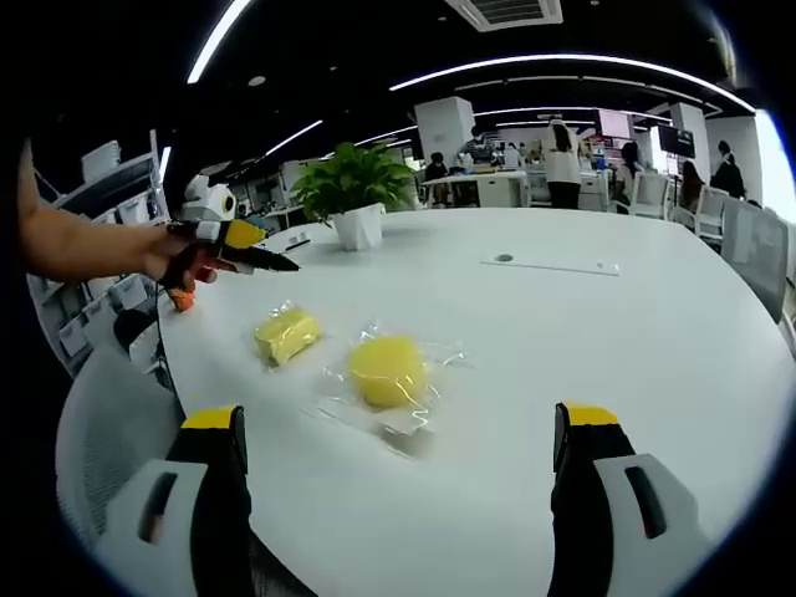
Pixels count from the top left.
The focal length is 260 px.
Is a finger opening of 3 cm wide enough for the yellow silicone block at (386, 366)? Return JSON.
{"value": false}
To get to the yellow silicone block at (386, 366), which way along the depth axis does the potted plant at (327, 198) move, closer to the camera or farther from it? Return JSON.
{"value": "closer"}
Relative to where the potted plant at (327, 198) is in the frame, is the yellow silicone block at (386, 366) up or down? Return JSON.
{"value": "down"}
